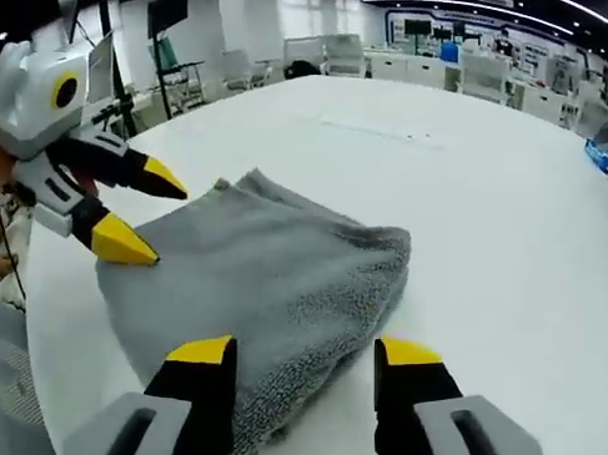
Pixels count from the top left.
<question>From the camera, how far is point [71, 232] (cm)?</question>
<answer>It's about 12.8 centimeters away.</answer>
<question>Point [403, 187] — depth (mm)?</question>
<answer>The depth is 276 millimeters.</answer>
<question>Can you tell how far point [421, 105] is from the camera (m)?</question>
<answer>That's 0.562 meters.</answer>
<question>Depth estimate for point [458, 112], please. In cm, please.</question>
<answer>Estimated at 52.1 centimeters.</answer>
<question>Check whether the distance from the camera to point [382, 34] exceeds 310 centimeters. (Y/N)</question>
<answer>Y.</answer>
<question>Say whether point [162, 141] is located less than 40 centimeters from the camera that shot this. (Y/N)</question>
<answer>N.</answer>
